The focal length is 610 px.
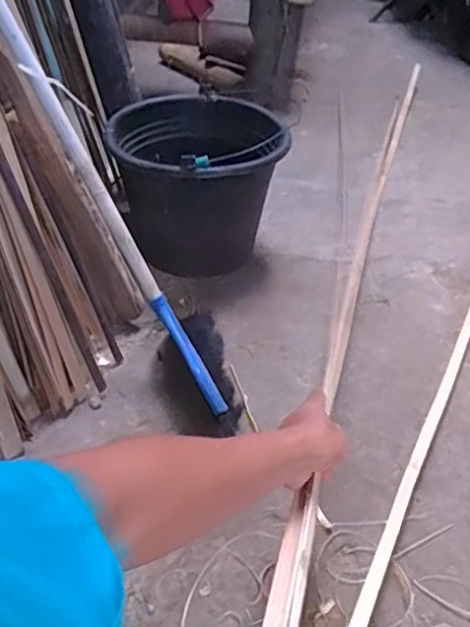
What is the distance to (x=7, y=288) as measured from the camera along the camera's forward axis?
3.039 feet

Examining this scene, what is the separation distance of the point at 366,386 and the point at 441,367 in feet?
0.431

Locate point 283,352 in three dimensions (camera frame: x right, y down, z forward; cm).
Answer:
(8.4, 6.9, 106.5)

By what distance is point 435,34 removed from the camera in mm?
2388

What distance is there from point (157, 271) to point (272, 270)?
0.233 meters

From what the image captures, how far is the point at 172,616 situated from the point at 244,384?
391 millimetres

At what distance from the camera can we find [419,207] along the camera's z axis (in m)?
1.449

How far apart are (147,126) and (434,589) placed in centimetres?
94.7

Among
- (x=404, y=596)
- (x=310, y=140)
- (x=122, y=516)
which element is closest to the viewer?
(x=122, y=516)

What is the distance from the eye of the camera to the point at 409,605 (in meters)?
0.714

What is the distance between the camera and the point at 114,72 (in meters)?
1.186

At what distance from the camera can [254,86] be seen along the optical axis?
178.2 cm

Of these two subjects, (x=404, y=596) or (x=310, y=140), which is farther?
(x=310, y=140)

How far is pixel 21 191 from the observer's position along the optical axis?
86.3 centimetres

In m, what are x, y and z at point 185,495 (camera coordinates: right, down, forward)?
(-0.035, 0.131, 0.436)

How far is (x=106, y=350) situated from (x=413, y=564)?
0.592 metres

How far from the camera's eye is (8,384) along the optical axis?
2.853ft

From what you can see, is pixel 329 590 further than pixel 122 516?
Yes

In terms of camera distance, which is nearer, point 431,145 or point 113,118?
point 113,118

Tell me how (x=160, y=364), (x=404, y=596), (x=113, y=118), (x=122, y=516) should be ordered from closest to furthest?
(x=122, y=516) < (x=404, y=596) < (x=160, y=364) < (x=113, y=118)

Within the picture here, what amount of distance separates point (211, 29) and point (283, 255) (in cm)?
80.3

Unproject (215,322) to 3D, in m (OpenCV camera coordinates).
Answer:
(-0.036, 0.018, 1.115)

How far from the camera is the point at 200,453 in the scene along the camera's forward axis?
469 mm
